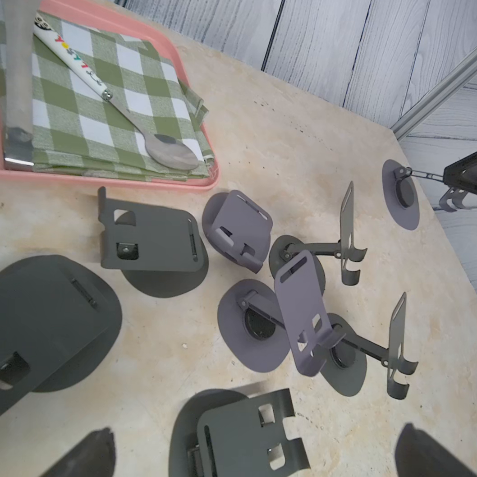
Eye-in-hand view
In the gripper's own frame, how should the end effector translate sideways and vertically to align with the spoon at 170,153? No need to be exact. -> Left 7 cm and up 5 cm
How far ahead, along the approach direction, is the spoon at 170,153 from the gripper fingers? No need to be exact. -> About 24 cm
